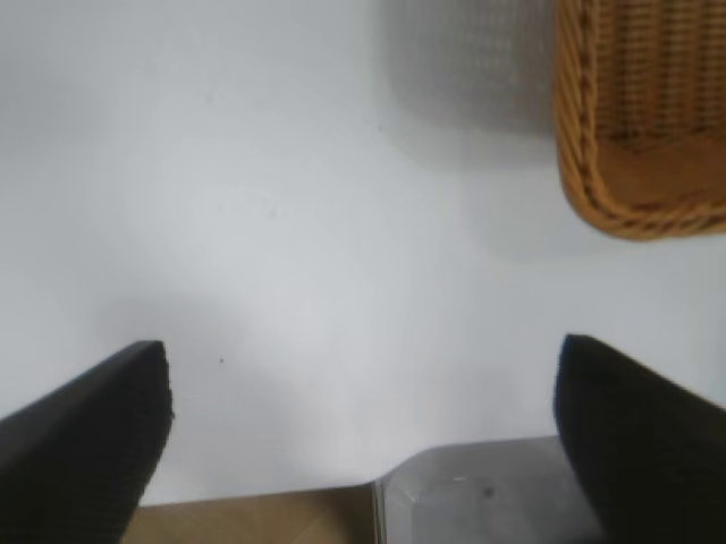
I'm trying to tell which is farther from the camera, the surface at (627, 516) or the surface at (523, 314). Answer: The surface at (523, 314).
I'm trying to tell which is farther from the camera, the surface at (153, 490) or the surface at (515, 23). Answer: The surface at (153, 490).
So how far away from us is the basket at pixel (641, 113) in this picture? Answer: 31.3 centimeters.
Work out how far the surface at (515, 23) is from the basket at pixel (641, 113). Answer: 8.3 centimeters.
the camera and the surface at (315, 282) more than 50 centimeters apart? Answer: No.
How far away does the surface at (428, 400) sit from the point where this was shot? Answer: 35.4 centimeters.
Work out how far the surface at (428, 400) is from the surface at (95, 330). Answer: 19.4 centimeters.
